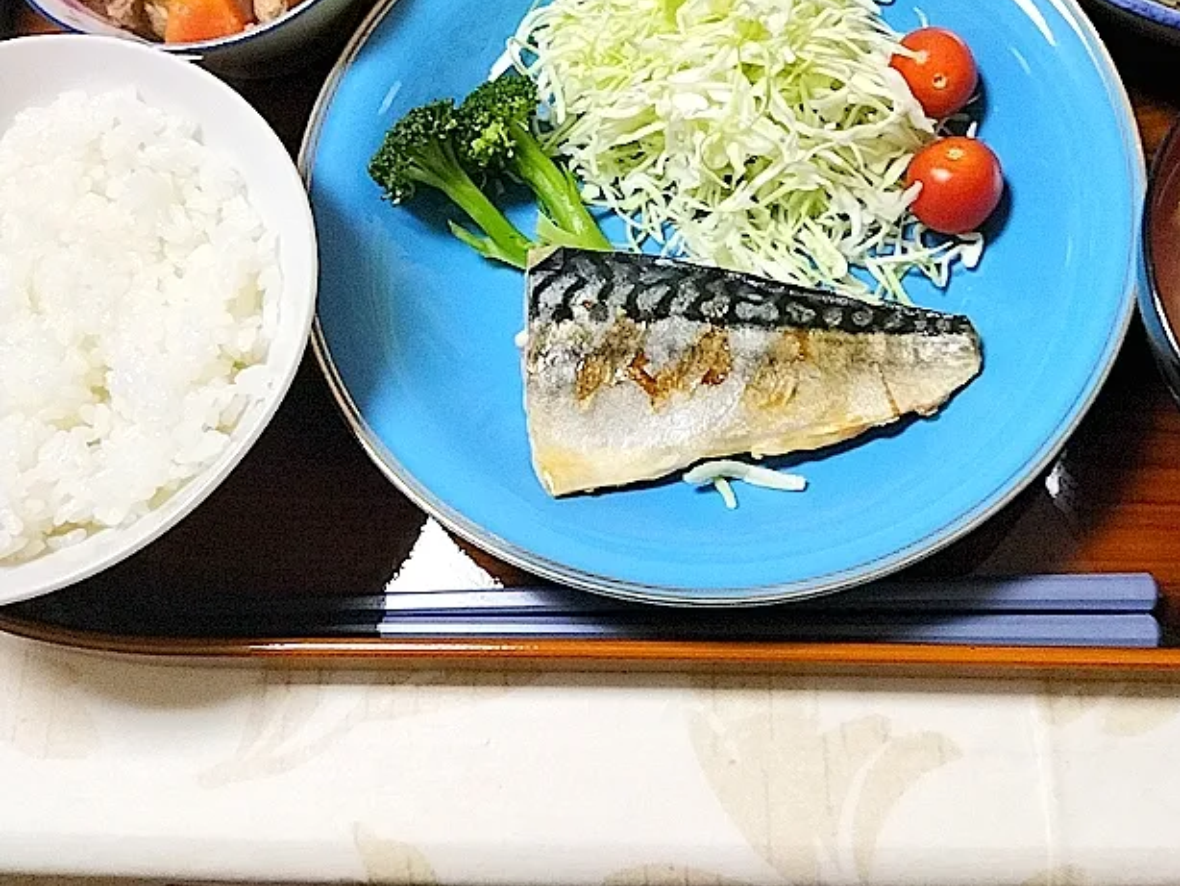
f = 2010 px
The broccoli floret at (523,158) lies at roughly 61.7 centimetres from the camera.
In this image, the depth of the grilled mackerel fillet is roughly 57.4 centimetres.
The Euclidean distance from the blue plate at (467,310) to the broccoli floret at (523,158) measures 5.2 centimetres.
